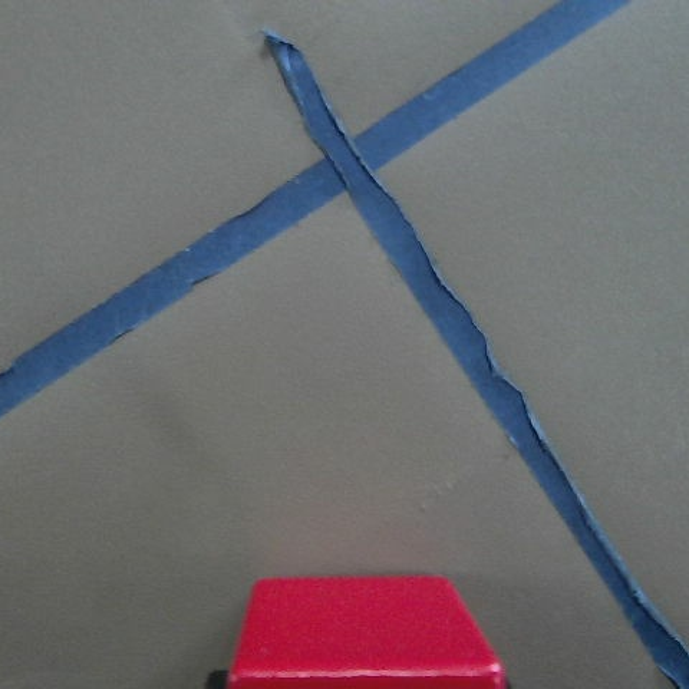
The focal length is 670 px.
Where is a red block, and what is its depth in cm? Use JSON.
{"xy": [333, 632], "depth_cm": 13.6}
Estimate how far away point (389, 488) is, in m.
0.17
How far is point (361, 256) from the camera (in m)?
0.17
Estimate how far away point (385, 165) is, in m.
0.17
